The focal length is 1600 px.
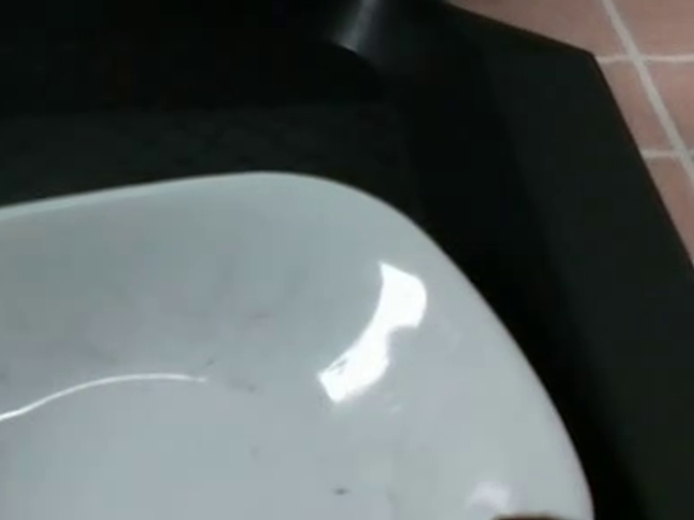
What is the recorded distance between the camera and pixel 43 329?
31.3 centimetres

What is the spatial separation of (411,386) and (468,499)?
0.088 feet

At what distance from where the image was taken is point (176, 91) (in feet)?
1.312

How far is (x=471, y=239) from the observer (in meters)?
0.349

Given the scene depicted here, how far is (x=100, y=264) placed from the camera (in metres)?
0.314

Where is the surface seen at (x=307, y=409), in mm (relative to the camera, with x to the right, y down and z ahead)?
(-8, 29, 313)

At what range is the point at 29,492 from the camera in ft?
0.972

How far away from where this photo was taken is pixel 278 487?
0.301m

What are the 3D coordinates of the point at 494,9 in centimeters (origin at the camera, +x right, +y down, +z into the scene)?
(3.9, -6.7, 43.6)

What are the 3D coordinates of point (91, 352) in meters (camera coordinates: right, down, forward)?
(-0.051, 0.019, 0.318)

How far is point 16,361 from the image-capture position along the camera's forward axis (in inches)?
12.27

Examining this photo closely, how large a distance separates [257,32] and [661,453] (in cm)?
17.7

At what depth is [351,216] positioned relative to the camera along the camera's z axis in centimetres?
31.3

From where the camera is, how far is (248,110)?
1.294ft
